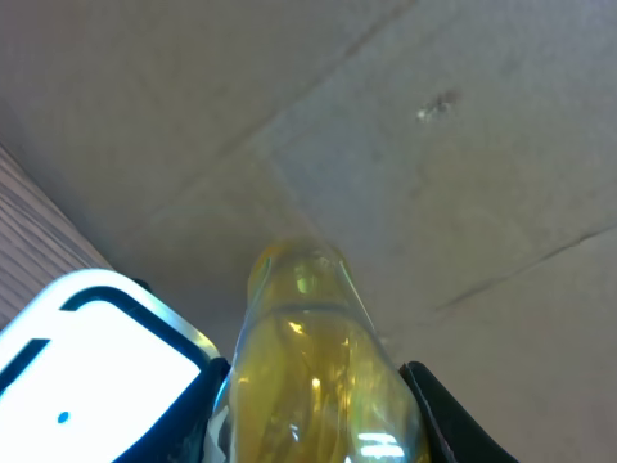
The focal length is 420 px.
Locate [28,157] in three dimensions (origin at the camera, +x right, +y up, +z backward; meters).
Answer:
(-0.178, 0.047, -0.273)

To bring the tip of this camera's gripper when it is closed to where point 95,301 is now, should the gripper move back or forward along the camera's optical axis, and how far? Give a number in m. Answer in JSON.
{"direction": "forward", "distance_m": 0.068}

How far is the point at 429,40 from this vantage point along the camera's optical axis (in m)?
0.19

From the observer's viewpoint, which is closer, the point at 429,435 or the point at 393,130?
the point at 429,435

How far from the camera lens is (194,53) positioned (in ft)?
0.74

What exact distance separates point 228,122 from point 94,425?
0.518ft

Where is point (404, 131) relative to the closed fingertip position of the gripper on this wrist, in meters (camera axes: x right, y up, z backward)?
(0.044, 0.085, -0.114)

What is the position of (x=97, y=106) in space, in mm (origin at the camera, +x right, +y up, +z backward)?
(-127, 76, -256)

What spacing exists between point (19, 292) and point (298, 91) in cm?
18.3

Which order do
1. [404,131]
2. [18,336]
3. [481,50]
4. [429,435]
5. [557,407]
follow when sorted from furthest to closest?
[557,407]
[404,131]
[481,50]
[18,336]
[429,435]

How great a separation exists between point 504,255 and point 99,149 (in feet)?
0.82

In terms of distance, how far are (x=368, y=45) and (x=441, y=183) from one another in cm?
7.7

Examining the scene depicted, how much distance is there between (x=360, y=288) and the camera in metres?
0.25

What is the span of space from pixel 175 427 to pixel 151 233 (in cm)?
23.0

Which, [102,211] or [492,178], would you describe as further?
[102,211]

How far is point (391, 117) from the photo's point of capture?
8.20 inches

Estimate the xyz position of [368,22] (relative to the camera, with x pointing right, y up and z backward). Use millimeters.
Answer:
(29, 99, -196)

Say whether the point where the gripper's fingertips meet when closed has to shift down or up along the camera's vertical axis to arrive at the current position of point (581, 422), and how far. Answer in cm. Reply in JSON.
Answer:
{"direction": "down", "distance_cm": 7.9}

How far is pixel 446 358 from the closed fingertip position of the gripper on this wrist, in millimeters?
179

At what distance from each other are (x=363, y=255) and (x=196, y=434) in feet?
0.59

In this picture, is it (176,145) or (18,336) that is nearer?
(18,336)

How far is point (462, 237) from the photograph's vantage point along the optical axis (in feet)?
0.72

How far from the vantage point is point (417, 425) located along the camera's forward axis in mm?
77

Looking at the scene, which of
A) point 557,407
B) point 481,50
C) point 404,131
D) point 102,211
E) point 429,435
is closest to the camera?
point 429,435

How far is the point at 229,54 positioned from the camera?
222mm

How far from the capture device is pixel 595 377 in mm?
224

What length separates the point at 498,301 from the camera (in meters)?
0.23
